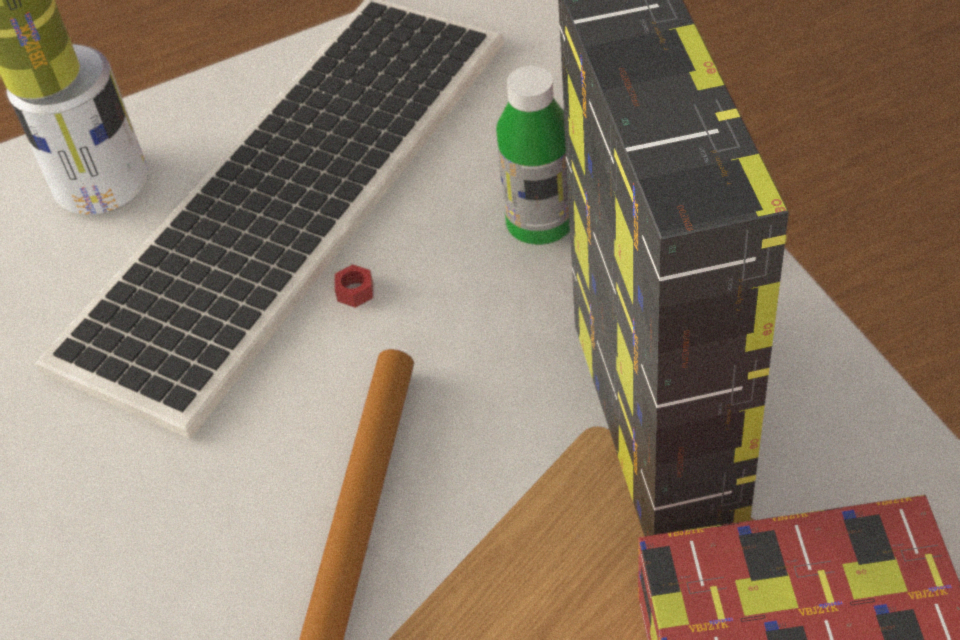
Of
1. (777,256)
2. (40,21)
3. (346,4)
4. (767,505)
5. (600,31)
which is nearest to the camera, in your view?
(777,256)

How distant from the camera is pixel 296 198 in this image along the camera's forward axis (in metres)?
1.013

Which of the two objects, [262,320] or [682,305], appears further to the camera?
[262,320]

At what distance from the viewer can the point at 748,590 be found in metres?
0.722

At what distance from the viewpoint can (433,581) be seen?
0.820 meters

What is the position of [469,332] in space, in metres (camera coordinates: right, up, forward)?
(-0.007, -0.009, 0.939)

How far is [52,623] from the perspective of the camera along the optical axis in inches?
32.43

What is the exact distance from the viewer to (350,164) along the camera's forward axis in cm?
103.1

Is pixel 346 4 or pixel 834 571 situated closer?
pixel 834 571

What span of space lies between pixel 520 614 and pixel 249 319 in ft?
0.940

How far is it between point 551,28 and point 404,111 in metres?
0.161

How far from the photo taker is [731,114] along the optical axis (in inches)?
25.34

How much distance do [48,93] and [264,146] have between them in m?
0.169

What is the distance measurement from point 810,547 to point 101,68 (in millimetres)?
591

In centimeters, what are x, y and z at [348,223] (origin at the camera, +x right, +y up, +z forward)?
(-9.5, 7.0, 99.7)

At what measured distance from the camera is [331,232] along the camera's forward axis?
39.04 inches

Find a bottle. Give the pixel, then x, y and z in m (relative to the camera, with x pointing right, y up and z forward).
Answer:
[533, 159], at (0.036, 0.107, 0.921)

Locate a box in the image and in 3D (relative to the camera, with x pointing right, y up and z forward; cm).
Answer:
[669,258], at (8.4, 2.7, 60.9)

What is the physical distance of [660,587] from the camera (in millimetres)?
728
